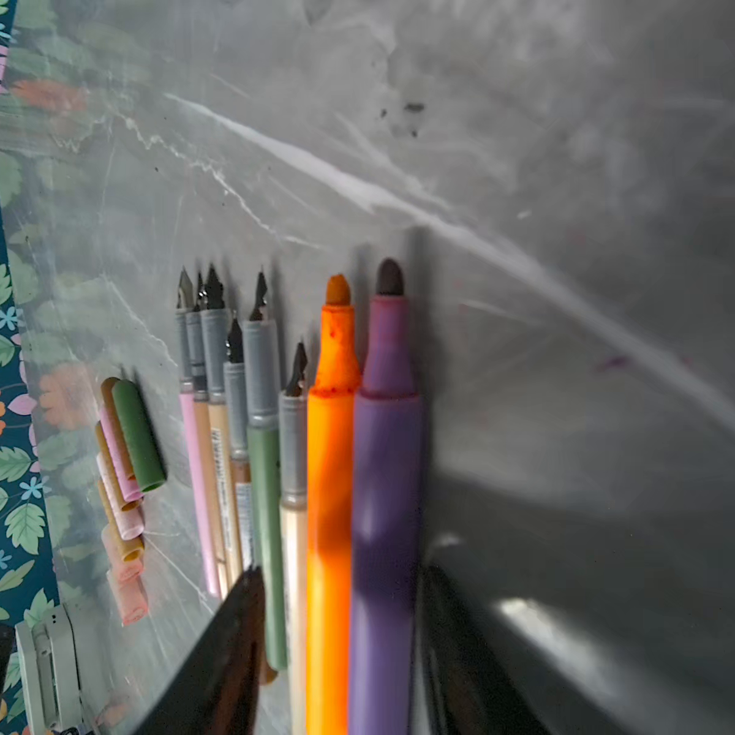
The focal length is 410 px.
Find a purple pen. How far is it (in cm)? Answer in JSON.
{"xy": [386, 460], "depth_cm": 8.8}
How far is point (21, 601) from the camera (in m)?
0.65
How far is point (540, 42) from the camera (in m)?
0.07
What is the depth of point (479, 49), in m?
0.08
